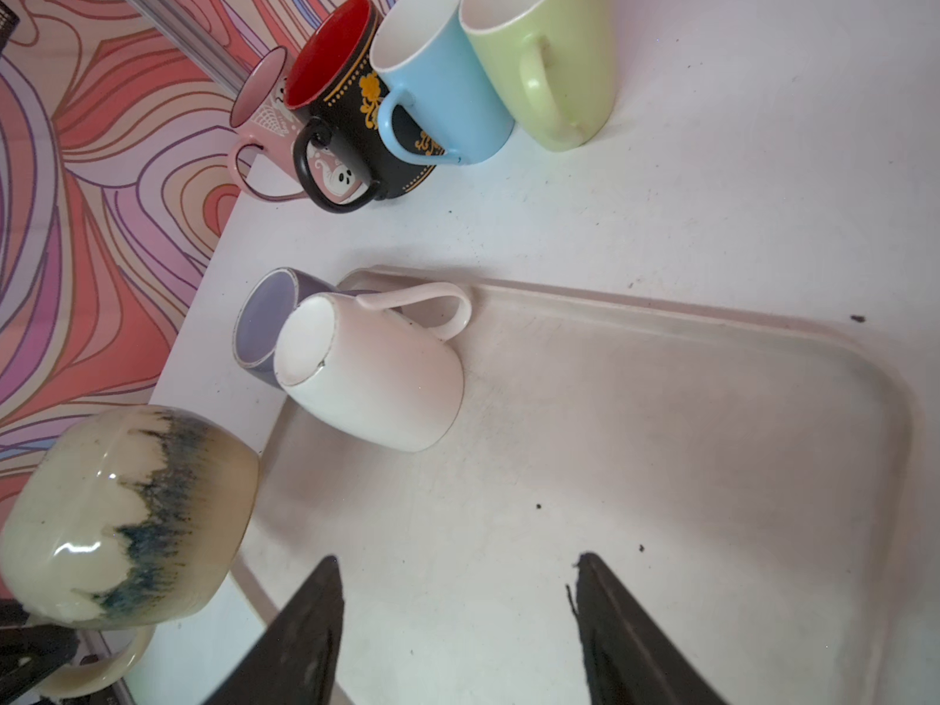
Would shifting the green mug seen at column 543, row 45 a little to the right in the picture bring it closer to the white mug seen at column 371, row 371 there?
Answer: No.
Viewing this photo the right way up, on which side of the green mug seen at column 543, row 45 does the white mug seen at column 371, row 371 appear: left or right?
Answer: Left.
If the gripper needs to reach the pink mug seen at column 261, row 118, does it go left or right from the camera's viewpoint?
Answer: Left.
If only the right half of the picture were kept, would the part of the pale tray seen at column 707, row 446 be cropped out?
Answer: No.
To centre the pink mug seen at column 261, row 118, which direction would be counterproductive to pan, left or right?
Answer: Right.
